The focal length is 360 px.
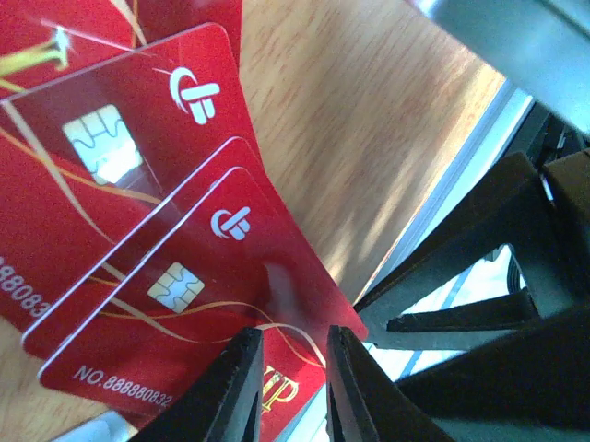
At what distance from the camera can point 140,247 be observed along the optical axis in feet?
0.219

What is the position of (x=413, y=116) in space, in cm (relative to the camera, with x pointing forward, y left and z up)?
(12.3, -4.2, 3.5)

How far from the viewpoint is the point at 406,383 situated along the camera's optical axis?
3.22 inches

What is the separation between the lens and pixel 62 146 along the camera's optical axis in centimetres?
5.2

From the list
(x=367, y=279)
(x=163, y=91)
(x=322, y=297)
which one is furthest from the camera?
(x=367, y=279)

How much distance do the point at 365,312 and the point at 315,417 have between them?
69 millimetres

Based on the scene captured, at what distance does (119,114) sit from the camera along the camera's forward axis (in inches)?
2.21

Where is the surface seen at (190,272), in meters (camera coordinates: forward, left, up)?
(0.077, 0.022, -0.011)

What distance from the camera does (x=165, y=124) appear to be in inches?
2.44

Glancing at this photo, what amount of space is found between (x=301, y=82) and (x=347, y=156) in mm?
29

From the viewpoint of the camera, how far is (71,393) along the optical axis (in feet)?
0.223

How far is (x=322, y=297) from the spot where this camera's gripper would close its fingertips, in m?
0.021

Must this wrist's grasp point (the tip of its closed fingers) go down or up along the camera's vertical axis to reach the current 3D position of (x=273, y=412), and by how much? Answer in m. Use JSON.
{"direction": "down", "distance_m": 0.030}

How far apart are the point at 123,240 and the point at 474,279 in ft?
0.792

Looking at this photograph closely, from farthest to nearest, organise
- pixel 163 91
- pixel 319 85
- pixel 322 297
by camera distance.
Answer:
pixel 322 297 > pixel 319 85 > pixel 163 91

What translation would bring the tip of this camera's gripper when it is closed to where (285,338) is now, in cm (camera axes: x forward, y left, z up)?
(1.1, 0.3, -0.2)

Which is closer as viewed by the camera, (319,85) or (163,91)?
(163,91)

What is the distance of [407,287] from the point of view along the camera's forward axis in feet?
0.379

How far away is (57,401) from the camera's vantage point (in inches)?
2.62

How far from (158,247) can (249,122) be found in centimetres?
3.1

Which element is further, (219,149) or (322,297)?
(322,297)

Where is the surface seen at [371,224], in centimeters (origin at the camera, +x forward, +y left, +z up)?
(12.9, -2.8, -0.2)

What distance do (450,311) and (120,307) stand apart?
0.358ft

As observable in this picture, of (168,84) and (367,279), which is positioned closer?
(168,84)

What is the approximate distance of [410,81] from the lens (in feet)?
0.376

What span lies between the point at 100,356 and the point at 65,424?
1.5 centimetres

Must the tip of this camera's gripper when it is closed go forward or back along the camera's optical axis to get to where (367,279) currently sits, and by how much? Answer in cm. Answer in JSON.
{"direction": "forward", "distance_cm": 4.8}
